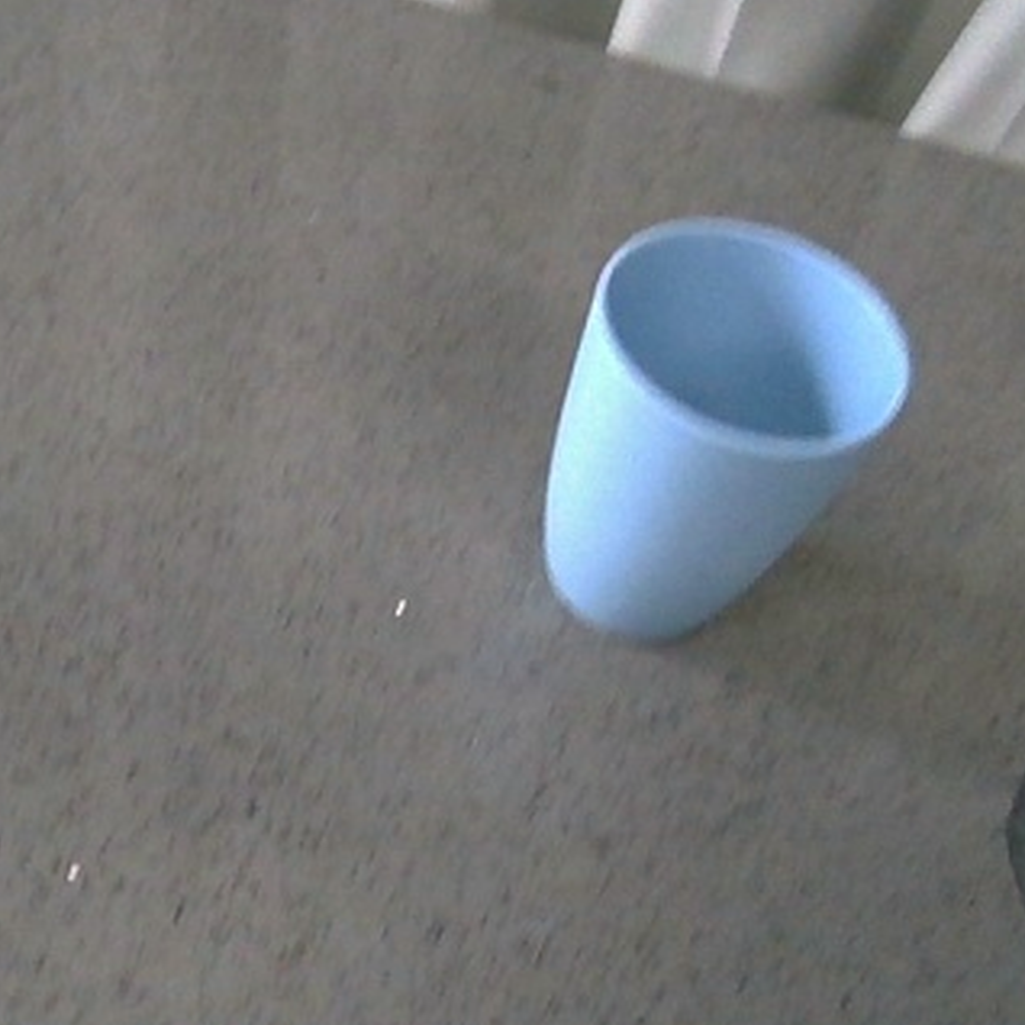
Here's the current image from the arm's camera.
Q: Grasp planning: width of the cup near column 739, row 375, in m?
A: ~0.069m
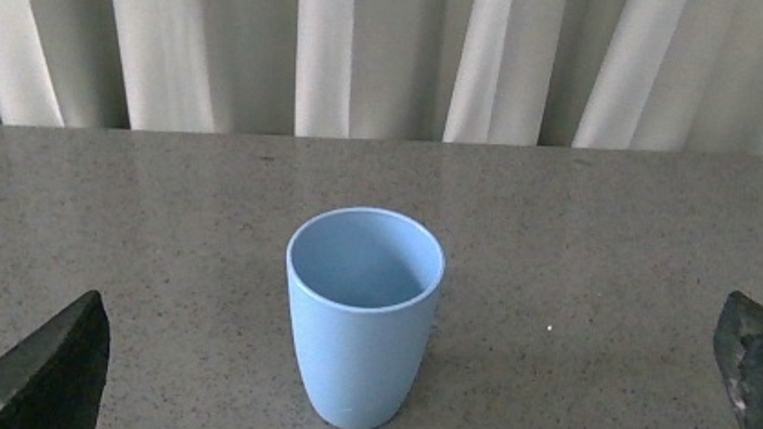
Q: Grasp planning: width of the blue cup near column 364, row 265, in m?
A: ~0.068m
